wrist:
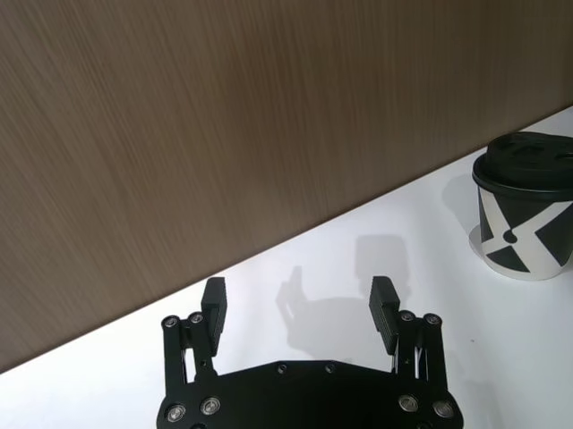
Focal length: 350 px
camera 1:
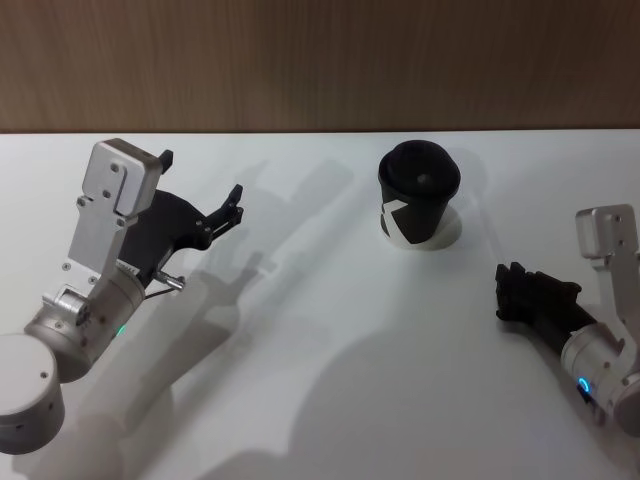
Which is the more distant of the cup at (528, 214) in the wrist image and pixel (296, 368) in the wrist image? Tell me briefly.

The cup at (528, 214) in the wrist image, I'd say.

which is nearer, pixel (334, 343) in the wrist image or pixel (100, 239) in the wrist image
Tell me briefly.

Pixel (334, 343) in the wrist image, it seems.

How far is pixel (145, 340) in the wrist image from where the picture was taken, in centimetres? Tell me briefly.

30.8 cm or so.

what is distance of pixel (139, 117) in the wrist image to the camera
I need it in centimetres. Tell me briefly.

I'd estimate 30.5 cm.

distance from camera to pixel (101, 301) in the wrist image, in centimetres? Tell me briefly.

35.4 cm.

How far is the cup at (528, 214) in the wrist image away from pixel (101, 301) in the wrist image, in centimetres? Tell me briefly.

38.9 cm

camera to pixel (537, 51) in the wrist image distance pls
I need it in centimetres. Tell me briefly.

50.9 cm or so.

